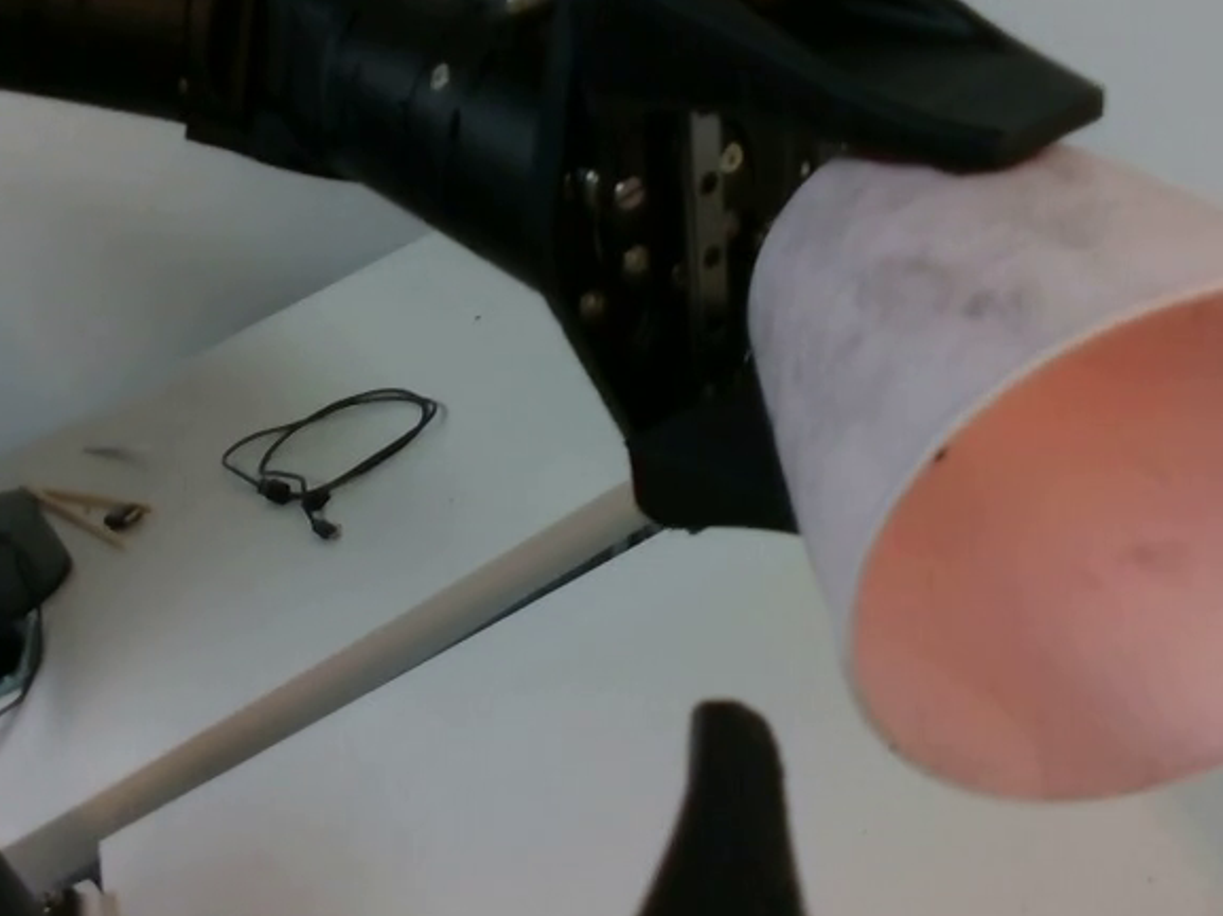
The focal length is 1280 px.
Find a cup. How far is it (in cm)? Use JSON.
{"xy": [901, 316], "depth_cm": 15.0}
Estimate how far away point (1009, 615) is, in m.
0.183
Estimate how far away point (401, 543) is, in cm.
71.5
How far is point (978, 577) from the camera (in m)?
0.186
